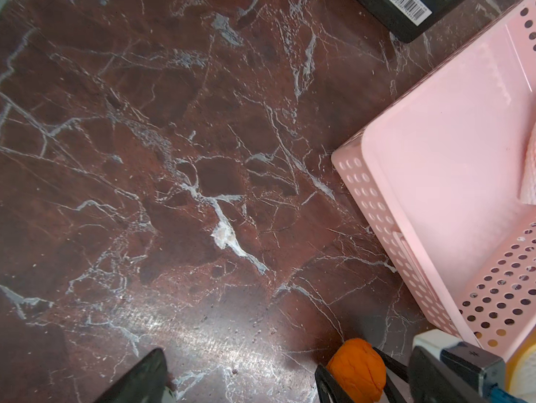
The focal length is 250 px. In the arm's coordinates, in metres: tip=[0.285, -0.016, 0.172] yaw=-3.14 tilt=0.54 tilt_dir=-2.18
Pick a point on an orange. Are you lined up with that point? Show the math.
Orange: at (357, 366)
Where the gripper would land: (235, 267)
Gap right in the picture ≈ 0.108 m
Gap up in the picture ≈ -0.085 m
Picture right, in the arm's axes = (cos(yaw), sin(yaw)) = (cos(-3.14), sin(-3.14)) = (-1.000, -0.002)
Picture up, in the arm's axes = (-sin(yaw), cos(yaw)) = (0.002, -1.000)
Move = gap right × picture right + gap up × picture up = 0.108 × (-1.000, -0.002) + (-0.085) × (0.002, -1.000) = (-0.108, 0.085) m
Goal = tip + move = (0.285, -0.016) + (-0.108, 0.085) = (0.177, 0.069) m
Distance to move = √((-0.108)² + 0.085²) = 0.137 m
Lined up (within 0.02 m)? 0.137 ≥ 0.02, so no
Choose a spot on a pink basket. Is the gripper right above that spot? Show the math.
Pink basket: at (485, 254)
Where the gripper would land: (235, 267)
Gap right in the picture ≈ 0.332 m
Gap up in the picture ≈ -0.004 m
Picture right, in the arm's axes = (cos(yaw), sin(yaw)) = (cos(-3.14), sin(-3.14)) = (-1.000, -0.002)
Picture up, in the arm's axes = (-sin(yaw), cos(yaw)) = (0.002, -1.000)
Move = gap right × picture right + gap up × picture up = 0.332 × (-1.000, -0.002) + (-0.004) × (0.002, -1.000) = (-0.332, 0.003) m
Goal = tip + move = (0.285, -0.016) + (-0.332, 0.003) = (-0.047, -0.013) m
Distance to move = √((-0.332)² + 0.003²) = 0.332 m
Lined up (within 0.02 m)? 0.332 ≥ 0.02, so no
